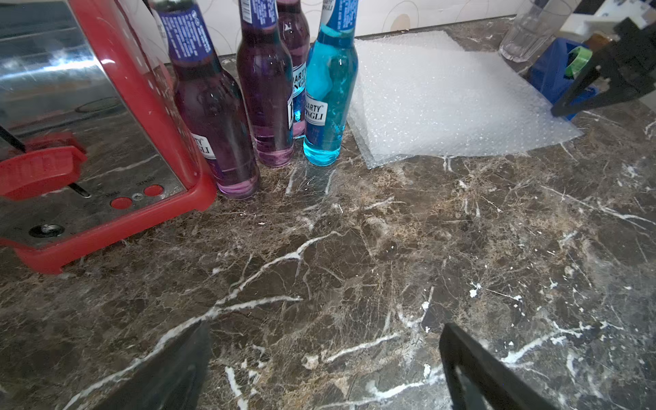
> To put the blue bottle where the bubble wrap at (440, 100) is, should it go right or left in the photo? Answer in JSON.
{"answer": "right"}
> To be at the blue bottle, must the bubble wrap at (440, 100) go farther from the camera or closer to it? Answer in JSON.
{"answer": "closer"}
